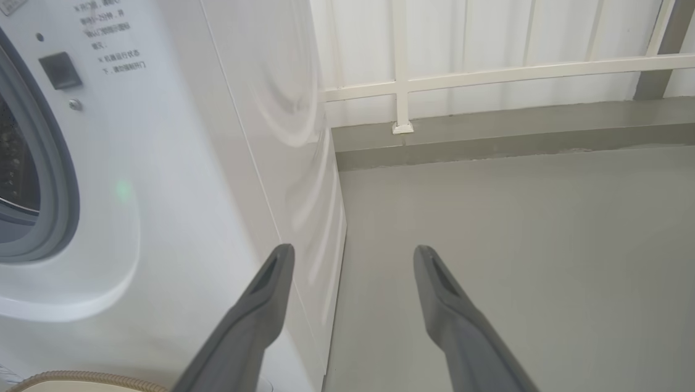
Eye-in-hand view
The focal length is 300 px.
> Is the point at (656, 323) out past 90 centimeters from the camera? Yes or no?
No
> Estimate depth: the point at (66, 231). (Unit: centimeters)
About 28.4 centimeters
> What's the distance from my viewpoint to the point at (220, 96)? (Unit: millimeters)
About 225 millimeters
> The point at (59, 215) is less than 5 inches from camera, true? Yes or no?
No
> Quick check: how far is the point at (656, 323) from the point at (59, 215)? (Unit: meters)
About 0.805 meters
